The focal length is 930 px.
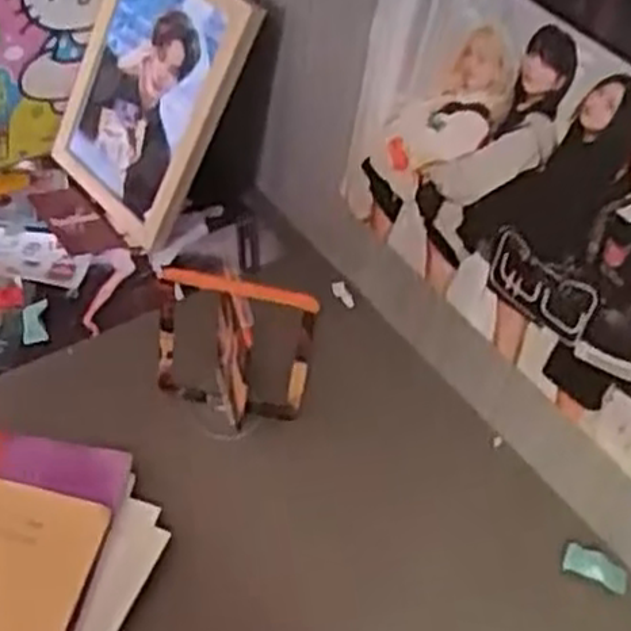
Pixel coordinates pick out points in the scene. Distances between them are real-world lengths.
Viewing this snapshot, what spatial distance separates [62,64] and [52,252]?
14.6 centimetres

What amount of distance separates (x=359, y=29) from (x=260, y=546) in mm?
356

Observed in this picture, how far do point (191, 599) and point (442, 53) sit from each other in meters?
0.38

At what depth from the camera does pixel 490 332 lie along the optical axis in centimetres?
63.1

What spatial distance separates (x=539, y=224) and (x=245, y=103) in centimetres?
27.9

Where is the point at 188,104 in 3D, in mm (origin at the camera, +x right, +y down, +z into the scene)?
(-95, -153, 683)

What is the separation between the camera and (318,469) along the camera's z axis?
26.19 inches

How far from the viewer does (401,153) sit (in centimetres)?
62.5

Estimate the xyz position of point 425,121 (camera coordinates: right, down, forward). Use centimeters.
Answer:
(6.2, -11.6, 58.8)

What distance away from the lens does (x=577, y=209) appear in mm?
530

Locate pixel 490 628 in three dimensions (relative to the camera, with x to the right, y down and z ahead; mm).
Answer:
(106, 197, 601)

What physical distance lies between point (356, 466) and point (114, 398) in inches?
6.96

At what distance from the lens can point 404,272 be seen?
0.68 meters

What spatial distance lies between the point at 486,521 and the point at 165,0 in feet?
1.38

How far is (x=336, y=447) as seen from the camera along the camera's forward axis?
673 mm

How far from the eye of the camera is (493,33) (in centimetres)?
52.8

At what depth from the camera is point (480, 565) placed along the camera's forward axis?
62.0cm

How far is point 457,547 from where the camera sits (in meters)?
0.63
